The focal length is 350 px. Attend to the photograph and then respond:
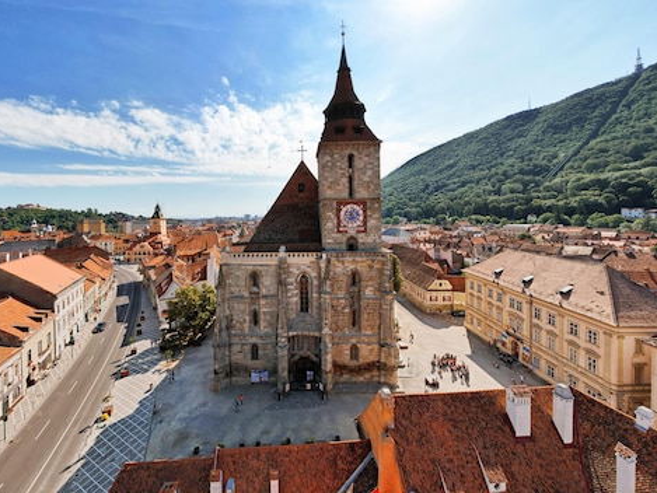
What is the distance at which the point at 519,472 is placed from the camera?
1476 centimetres

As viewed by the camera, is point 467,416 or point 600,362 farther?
point 600,362

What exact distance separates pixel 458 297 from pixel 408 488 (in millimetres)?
49931

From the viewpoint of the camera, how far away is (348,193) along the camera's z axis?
1398 inches

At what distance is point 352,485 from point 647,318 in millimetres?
29945

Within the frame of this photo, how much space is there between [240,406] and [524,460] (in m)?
23.3

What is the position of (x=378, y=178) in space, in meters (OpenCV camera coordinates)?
(4.87, -6.78, 35.67)

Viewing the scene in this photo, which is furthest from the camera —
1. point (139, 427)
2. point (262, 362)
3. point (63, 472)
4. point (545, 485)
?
point (262, 362)

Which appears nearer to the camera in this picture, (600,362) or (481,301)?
(600,362)

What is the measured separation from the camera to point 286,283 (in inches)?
1340

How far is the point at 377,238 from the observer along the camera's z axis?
36.1 meters

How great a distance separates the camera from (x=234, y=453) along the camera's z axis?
1520 cm

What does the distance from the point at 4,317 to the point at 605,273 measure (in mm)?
58779

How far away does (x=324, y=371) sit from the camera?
3326cm

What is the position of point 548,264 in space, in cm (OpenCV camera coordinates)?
(2471, 199, 4221)

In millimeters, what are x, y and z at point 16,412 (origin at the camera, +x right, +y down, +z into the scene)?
(-28078, 14906, 29279)

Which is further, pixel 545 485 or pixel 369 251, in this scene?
pixel 369 251

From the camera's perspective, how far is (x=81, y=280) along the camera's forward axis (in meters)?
49.4

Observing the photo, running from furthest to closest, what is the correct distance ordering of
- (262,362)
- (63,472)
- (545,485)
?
(262,362) → (63,472) → (545,485)

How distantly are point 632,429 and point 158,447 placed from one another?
2847 centimetres

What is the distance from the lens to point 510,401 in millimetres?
15919

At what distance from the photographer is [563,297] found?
119ft

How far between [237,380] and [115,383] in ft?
42.6
